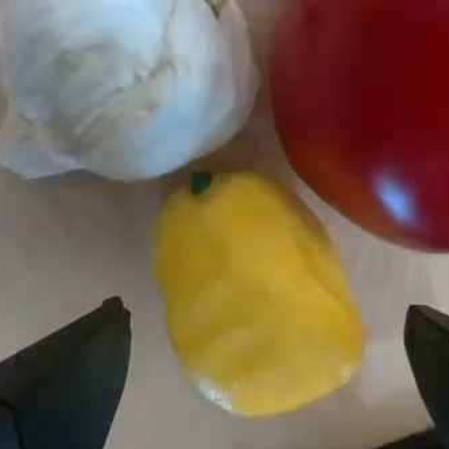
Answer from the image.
Would the garlic bulb have to move leftward in the picture to reach its centre?
no
To wedge a folded napkin into the gap between the yellow lemon and the garlic bulb, which side of the garlic bulb should it go against, from the camera's view: right or left?
right
